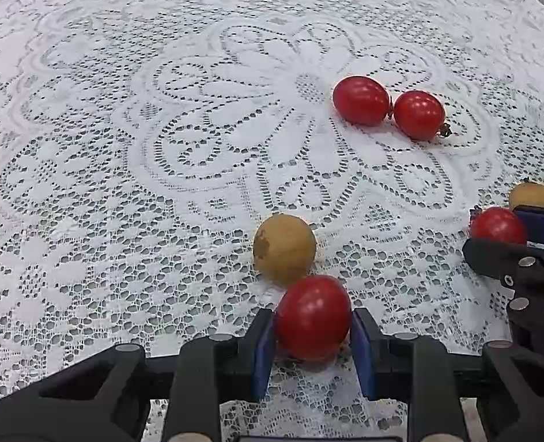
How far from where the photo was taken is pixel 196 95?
0.269 metres

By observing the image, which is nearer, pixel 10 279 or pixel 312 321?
pixel 312 321

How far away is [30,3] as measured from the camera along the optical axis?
38.4 cm

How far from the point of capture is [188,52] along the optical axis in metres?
0.306

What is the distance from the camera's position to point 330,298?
143 mm

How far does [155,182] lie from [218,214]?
0.040 meters

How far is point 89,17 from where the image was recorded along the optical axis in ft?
1.149

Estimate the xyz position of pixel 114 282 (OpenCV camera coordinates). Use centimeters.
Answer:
(-7.0, 2.7, 18.2)

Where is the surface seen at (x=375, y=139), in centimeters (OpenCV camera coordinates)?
(6.2, -4.9, 25.3)

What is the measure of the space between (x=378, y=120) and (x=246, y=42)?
13.6 centimetres

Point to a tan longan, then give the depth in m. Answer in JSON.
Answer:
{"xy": [285, 249], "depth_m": 0.173}

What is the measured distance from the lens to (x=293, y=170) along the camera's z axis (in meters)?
0.230

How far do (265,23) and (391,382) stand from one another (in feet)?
1.068

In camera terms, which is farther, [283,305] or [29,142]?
[29,142]

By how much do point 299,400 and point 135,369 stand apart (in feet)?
0.272

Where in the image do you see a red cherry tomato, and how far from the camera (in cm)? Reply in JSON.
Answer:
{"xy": [313, 318], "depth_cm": 14.0}

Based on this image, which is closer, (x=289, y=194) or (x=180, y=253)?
(x=180, y=253)

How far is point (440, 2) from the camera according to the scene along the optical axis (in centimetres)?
42.9

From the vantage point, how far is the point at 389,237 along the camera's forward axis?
205 mm
